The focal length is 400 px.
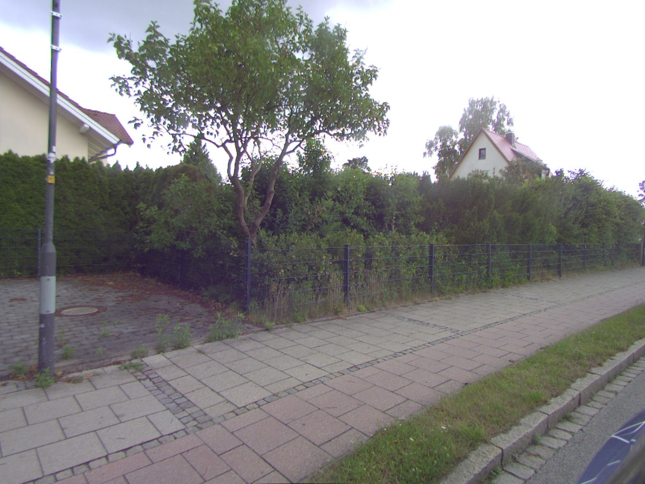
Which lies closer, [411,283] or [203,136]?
[203,136]

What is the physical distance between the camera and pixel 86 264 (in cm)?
937

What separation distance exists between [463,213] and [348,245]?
17.3ft

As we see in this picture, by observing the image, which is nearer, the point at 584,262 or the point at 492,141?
the point at 584,262

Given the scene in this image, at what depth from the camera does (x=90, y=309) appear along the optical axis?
6022 millimetres

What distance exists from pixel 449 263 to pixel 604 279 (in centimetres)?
680

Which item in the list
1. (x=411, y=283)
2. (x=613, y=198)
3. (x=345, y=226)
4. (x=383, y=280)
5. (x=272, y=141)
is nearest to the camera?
(x=272, y=141)

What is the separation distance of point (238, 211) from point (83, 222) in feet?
14.0

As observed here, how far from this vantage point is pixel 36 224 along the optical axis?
8690mm

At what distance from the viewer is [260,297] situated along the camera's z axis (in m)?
6.26

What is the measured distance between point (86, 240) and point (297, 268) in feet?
19.9

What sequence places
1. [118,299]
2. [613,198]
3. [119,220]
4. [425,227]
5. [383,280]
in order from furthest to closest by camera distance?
[613,198]
[425,227]
[119,220]
[383,280]
[118,299]

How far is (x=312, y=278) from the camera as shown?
6681mm

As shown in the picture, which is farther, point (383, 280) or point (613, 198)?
point (613, 198)

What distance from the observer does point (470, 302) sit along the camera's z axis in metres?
7.95

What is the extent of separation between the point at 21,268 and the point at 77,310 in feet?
13.0

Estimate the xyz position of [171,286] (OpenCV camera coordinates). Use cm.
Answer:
(-317, 90, 824)

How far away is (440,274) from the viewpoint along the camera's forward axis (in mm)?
8521

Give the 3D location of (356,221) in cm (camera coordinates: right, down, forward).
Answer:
(76, -44, 894)

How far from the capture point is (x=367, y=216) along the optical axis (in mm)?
9429

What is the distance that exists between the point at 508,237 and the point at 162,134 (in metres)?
10.2

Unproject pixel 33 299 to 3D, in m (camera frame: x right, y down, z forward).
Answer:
(-4.82, 0.92, 6.45)

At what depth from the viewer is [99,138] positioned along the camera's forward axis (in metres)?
14.1
